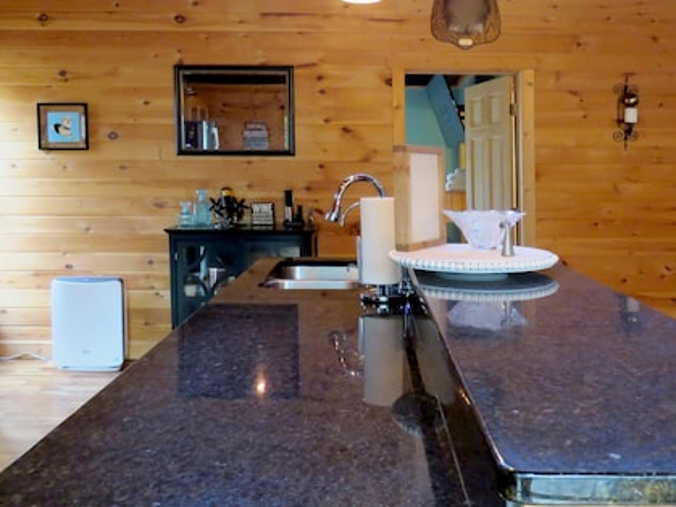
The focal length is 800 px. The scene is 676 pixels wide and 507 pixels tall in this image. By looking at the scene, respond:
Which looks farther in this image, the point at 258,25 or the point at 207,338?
the point at 258,25

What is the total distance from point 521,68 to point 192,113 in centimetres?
213

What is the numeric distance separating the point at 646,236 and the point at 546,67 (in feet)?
4.19

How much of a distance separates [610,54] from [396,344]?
4068 mm

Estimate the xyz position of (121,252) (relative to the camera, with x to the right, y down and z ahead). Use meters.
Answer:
(-1.40, 0.00, 5.33)

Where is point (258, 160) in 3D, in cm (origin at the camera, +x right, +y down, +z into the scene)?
(-50, -59, 522)

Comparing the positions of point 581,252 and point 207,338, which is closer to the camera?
point 207,338

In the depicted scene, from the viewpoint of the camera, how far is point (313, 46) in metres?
5.17

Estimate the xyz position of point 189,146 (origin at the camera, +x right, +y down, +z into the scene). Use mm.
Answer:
(-945, -683, 5248)

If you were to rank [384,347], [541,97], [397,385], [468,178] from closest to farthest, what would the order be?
[397,385], [384,347], [541,97], [468,178]

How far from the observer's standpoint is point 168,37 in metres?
5.20

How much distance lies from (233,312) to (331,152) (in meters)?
3.28

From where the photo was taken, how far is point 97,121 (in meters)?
5.26

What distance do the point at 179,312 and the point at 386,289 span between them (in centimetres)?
305

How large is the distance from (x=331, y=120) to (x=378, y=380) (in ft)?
13.1

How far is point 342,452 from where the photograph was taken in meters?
1.00

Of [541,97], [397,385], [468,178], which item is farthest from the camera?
[468,178]

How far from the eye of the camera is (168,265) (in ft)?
17.4

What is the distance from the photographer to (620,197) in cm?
514

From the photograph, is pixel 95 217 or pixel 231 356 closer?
pixel 231 356

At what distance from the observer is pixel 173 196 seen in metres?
5.27

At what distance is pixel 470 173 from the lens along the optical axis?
626 centimetres

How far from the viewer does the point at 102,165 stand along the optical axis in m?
5.29
